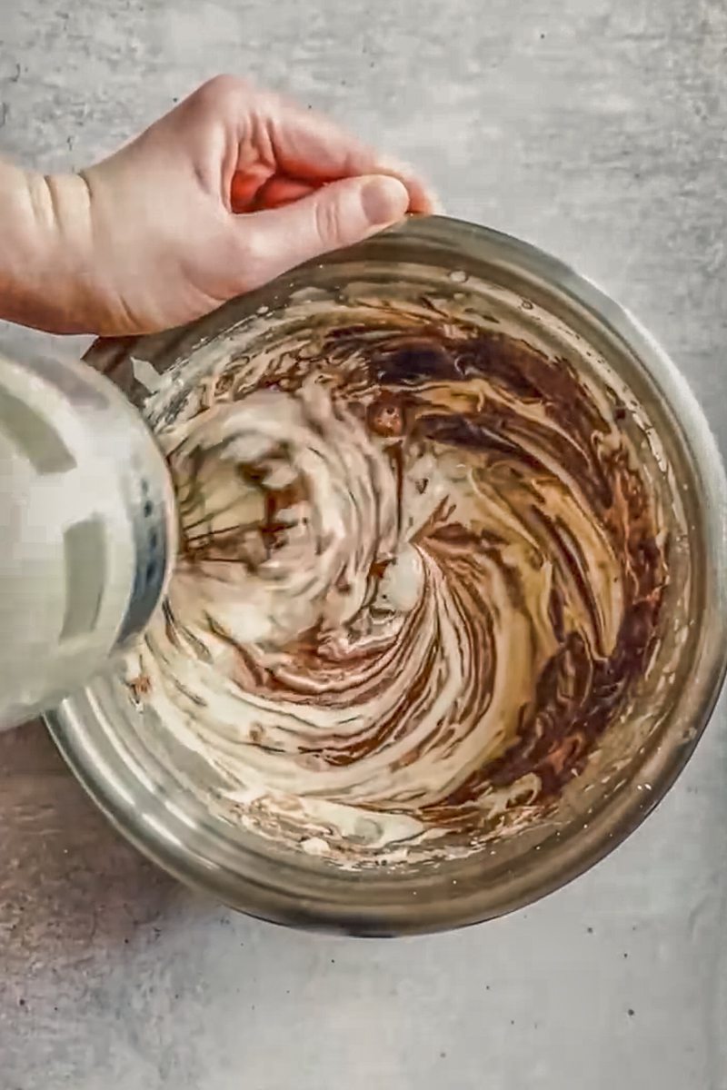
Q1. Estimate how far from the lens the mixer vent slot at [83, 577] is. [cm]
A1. about 50.0 cm

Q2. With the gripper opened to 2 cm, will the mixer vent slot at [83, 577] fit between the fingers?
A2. yes

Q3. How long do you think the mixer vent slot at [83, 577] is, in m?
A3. about 0.028 m

